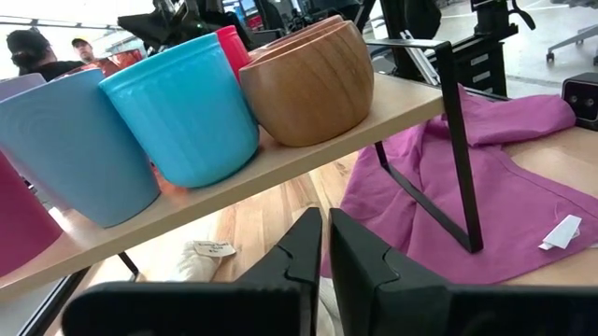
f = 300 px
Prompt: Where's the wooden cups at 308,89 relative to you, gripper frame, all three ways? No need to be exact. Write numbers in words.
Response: Six millimetres left, thirty-nine millimetres up, ninety-five millimetres forward.

